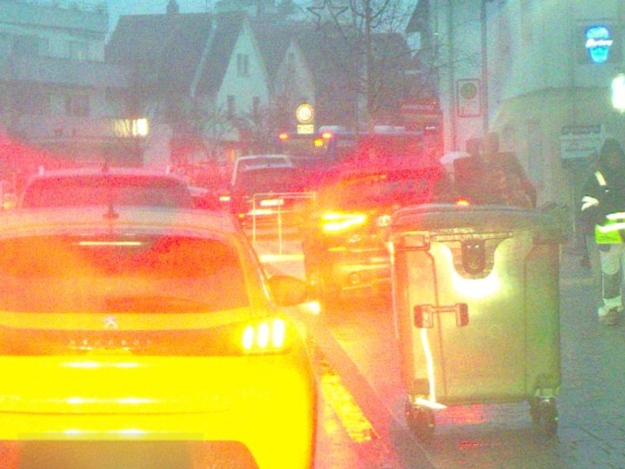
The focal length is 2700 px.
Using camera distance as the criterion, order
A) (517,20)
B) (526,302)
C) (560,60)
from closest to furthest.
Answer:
(526,302), (560,60), (517,20)

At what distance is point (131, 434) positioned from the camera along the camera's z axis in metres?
10.5

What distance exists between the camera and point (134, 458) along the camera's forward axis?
34.3 ft

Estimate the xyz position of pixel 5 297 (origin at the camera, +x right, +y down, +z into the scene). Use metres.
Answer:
(-1.20, 0.24, 10.59)

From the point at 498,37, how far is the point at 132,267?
5060 cm

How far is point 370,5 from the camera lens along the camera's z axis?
35.3 meters

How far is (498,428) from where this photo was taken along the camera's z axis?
16.3m

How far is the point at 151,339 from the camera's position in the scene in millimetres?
10510

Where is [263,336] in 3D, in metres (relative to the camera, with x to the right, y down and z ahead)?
(-0.20, 0.40, 10.69)

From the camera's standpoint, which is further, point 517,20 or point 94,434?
point 517,20

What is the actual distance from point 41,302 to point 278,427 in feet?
3.43

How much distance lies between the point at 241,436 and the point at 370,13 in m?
25.2

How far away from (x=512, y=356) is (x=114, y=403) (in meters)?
5.25

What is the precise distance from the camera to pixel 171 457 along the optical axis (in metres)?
10.4

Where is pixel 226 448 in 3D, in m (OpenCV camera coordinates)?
(-0.33, 0.82, 10.46)

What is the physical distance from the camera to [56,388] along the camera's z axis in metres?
10.5

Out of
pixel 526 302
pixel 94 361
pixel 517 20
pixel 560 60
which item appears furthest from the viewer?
pixel 517 20

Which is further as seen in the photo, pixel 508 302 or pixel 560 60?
pixel 560 60

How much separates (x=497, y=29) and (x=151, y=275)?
5070cm

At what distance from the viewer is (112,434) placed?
1043cm

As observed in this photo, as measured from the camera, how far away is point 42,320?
10559mm

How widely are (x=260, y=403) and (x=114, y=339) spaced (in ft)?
2.06

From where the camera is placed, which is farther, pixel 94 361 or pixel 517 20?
pixel 517 20
